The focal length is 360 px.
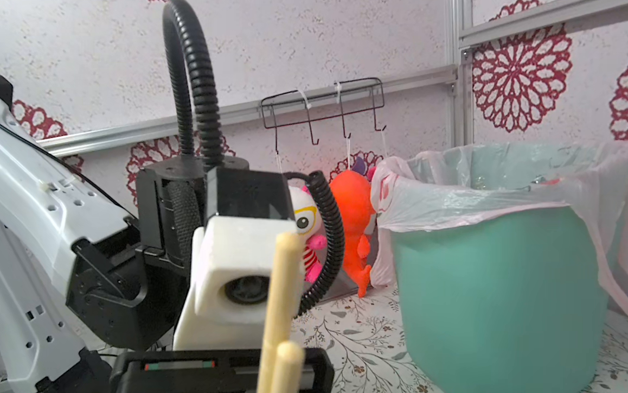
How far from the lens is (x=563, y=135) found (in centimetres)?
66.8

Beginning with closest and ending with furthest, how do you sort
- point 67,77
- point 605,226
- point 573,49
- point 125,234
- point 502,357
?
point 125,234 < point 605,226 < point 502,357 < point 67,77 < point 573,49

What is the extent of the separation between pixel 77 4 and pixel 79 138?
198 mm

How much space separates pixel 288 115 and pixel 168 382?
610mm

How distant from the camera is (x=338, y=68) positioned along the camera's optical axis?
751mm

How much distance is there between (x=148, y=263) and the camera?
0.224 metres

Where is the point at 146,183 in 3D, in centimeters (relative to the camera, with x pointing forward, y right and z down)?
(21.5, -10.4, -0.7)

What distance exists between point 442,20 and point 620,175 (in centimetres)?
55.4

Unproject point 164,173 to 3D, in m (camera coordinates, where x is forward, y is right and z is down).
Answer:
(0.199, -0.085, -0.011)

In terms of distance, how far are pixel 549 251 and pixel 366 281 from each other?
400mm

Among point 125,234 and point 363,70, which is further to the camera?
point 363,70

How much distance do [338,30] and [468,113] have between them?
328mm

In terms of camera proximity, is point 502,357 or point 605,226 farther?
point 502,357

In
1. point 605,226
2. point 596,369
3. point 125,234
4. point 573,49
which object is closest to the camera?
point 125,234

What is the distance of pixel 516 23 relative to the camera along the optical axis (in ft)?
2.260

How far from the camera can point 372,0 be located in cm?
75.5

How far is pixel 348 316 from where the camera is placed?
66.0 centimetres

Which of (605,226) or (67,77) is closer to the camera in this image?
(605,226)

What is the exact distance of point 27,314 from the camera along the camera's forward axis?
32.8 cm

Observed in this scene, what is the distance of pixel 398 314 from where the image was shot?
652mm

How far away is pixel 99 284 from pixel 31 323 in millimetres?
171

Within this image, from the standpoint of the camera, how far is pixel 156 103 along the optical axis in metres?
0.643

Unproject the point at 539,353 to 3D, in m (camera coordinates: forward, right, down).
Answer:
(0.392, 0.232, 0.154)
